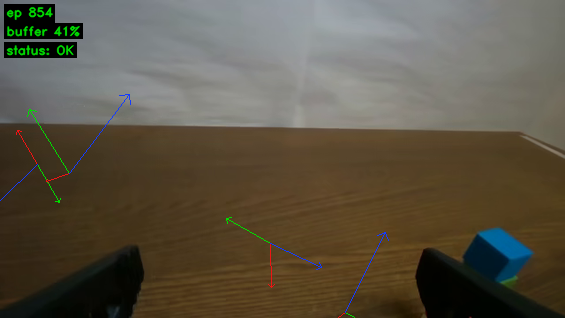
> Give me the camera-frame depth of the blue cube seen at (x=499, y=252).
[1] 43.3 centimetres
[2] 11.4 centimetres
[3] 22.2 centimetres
3
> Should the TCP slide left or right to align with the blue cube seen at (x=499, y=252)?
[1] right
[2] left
1
